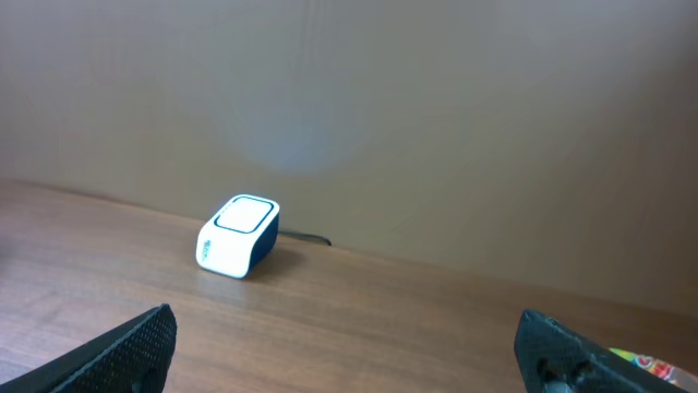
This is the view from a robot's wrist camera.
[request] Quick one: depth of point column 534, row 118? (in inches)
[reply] 21.2 in
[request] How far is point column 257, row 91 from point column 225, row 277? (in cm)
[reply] 31.4 cm
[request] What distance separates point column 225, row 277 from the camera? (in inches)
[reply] 20.3 in
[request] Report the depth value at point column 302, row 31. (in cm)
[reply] 56.3 cm
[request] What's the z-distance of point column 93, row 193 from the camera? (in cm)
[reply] 74.0 cm
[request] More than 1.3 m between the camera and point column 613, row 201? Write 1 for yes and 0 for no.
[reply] 0
